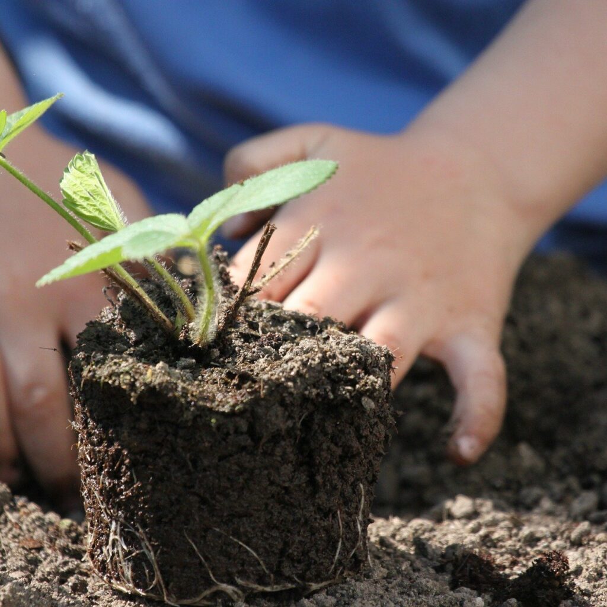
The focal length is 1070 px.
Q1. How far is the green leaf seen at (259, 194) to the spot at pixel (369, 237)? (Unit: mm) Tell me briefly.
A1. ~166 mm

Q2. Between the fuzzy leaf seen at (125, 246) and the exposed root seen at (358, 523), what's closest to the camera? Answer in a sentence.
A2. That's the fuzzy leaf.

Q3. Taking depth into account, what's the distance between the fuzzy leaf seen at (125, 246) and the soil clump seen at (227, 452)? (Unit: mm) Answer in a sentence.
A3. It's about 60 mm.

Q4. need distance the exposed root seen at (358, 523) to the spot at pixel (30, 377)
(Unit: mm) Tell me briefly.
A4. Estimated: 155 mm.

